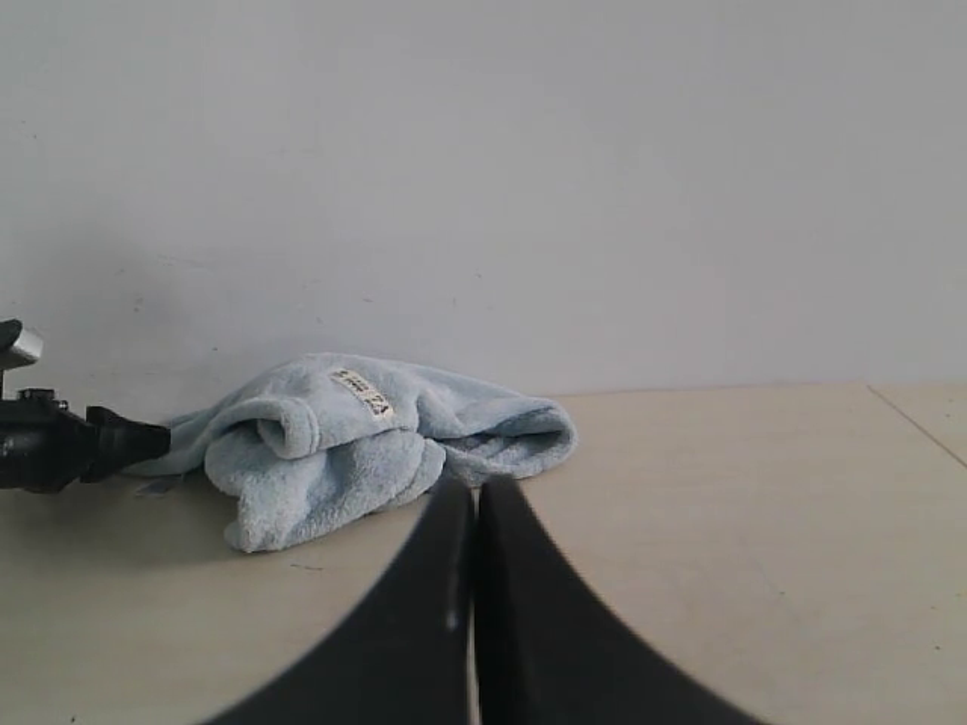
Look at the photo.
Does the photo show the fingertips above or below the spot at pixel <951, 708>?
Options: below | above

above

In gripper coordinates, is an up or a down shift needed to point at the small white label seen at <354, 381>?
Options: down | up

down

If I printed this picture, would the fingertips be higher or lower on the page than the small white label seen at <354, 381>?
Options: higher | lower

lower

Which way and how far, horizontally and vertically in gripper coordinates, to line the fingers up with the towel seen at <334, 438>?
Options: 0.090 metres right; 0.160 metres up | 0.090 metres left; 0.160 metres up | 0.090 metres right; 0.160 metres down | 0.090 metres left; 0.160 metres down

0.090 metres left; 0.160 metres down

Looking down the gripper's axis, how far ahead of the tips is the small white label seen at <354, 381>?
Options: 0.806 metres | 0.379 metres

0.379 metres

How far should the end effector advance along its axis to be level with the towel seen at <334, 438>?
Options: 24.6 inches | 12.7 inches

12.7 inches

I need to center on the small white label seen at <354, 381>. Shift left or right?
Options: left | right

left

